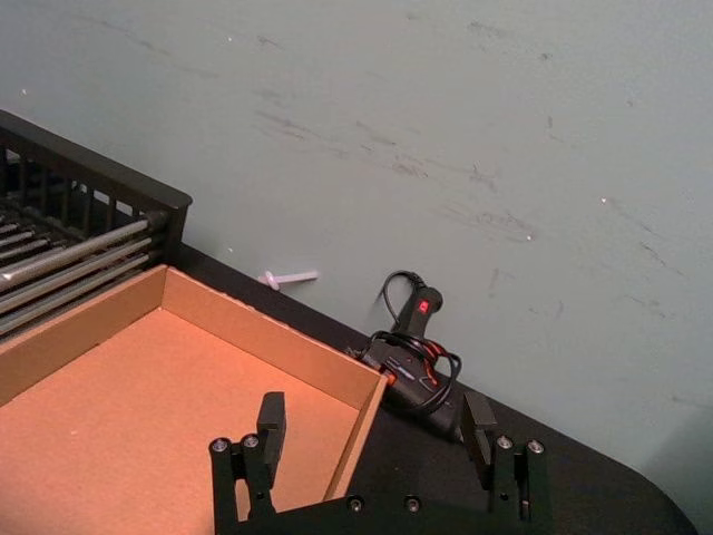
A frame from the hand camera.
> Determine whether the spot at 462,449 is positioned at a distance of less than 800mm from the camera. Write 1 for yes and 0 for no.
1
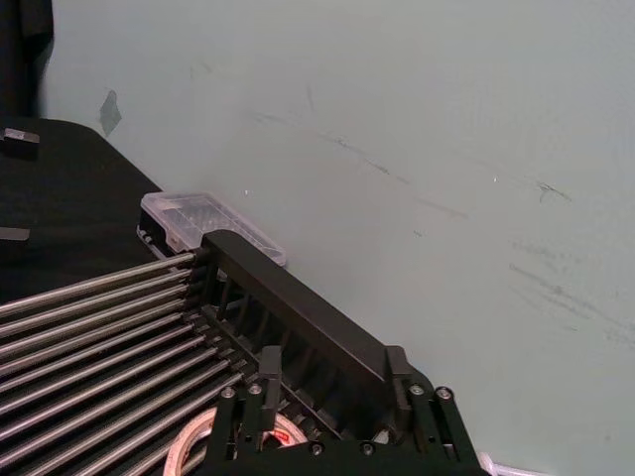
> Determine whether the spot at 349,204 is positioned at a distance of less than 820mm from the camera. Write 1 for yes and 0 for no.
1
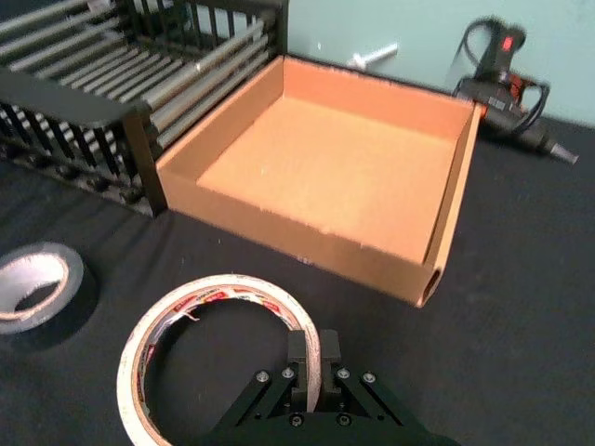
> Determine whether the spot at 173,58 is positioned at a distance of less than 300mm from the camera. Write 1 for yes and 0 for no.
0
